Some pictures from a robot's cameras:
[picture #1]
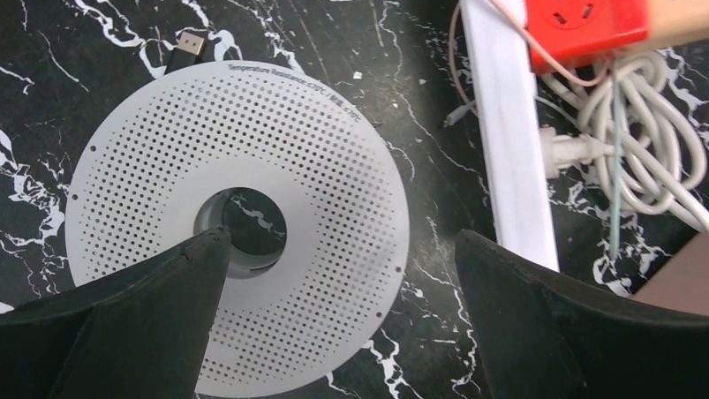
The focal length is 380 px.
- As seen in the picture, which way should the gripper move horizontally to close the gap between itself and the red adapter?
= right
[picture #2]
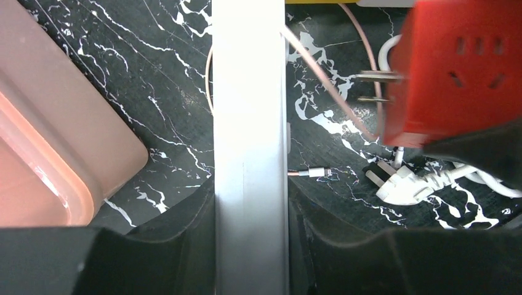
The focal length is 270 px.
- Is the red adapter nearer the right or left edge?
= right
